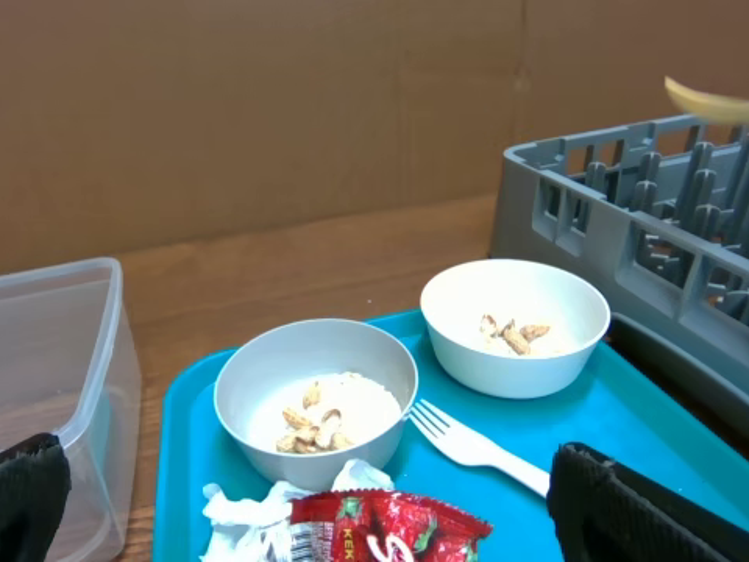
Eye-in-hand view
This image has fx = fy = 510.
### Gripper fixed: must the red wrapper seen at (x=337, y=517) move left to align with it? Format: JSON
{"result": true}

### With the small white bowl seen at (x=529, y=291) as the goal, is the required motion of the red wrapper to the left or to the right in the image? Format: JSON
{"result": "right"}

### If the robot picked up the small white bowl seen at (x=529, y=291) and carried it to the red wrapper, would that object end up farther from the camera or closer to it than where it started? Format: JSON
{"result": "closer"}

